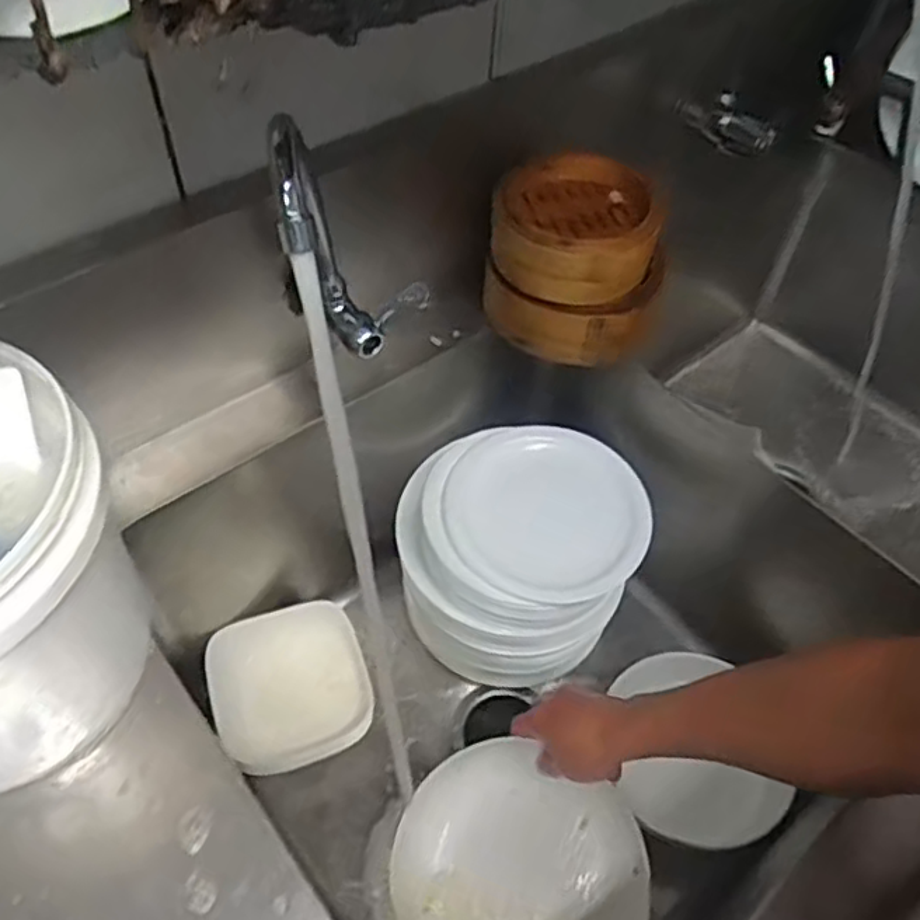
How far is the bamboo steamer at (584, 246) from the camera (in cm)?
74.6
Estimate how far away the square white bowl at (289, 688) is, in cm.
80.7
